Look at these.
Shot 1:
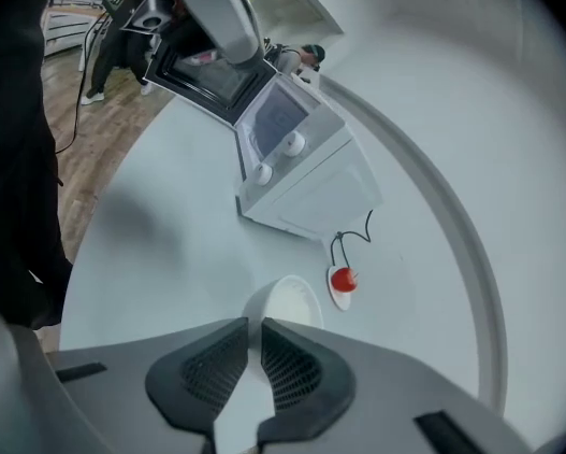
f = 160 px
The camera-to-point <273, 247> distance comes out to three hundred seventy-six millimetres.
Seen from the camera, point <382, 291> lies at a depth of one thousand fifty-nine millimetres.
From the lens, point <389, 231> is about one thousand one hundred thirty-six millimetres away.
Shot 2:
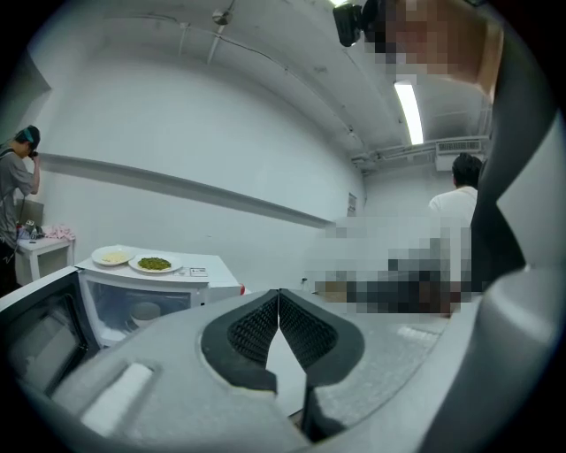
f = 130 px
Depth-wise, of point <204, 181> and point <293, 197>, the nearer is point <204, 181>.
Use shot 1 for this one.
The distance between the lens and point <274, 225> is three hundred eighty-two millimetres.
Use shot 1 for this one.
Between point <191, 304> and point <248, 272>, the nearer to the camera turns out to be point <191, 304>.
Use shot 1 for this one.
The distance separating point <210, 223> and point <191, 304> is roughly one hundred forty-six millimetres.
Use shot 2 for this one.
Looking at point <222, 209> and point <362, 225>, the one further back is point <362, 225>.
